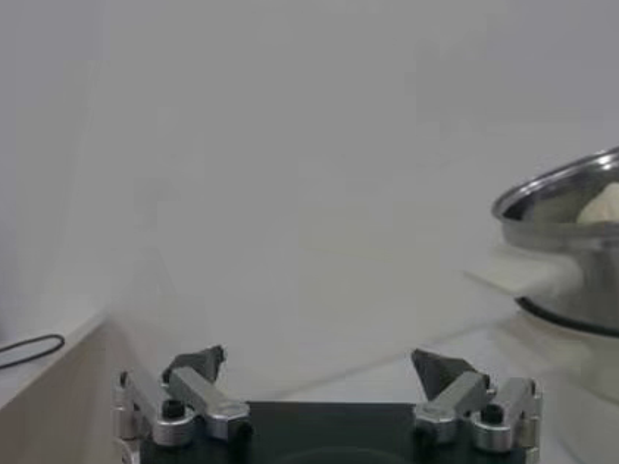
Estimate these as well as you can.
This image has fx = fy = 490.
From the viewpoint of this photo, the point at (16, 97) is 651 mm away.
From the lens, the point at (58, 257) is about 681 mm away.
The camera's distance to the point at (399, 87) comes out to 648 mm.
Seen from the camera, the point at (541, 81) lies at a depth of 642 mm.
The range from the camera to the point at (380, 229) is 674 mm.
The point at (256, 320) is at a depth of 691 mm.
